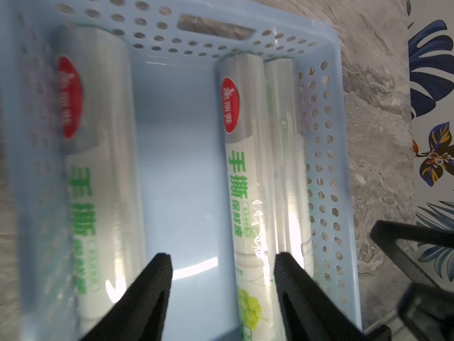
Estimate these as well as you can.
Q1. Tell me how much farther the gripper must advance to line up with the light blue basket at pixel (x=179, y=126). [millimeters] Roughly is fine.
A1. 122

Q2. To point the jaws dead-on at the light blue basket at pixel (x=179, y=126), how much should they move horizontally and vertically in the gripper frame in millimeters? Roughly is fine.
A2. left by 43; up by 24

